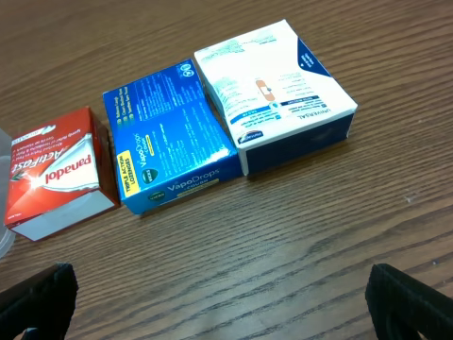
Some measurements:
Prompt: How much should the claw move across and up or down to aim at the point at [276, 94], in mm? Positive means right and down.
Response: +39, -31

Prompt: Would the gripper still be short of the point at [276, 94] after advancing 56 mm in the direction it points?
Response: yes

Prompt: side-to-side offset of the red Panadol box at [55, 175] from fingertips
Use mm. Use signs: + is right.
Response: -118

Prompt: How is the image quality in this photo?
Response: The photo is well lit and fairly clear, though a bit soft in the fine print.

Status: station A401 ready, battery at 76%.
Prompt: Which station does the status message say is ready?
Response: A401

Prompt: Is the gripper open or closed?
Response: Open

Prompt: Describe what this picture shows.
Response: Several small product boxes sit in a row on a wooden surface, with dark gripper tips at the lower corners of the view.

